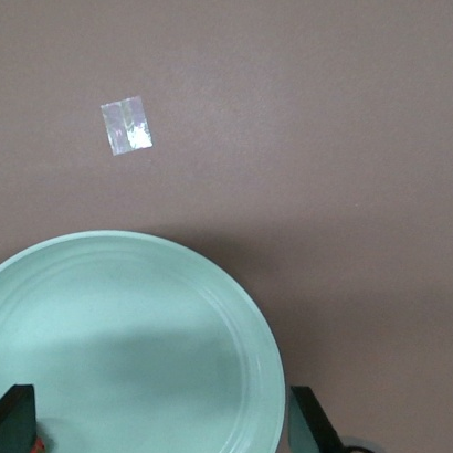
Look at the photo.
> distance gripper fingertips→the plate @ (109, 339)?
101 millimetres.
